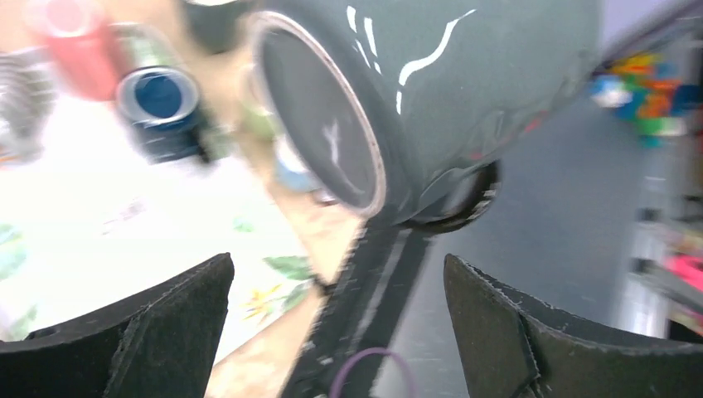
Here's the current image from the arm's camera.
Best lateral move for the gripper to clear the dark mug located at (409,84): left.
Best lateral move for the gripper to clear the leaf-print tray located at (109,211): right.
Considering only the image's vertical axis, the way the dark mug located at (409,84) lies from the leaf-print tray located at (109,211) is up.
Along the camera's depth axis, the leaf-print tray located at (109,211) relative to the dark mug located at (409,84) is farther.
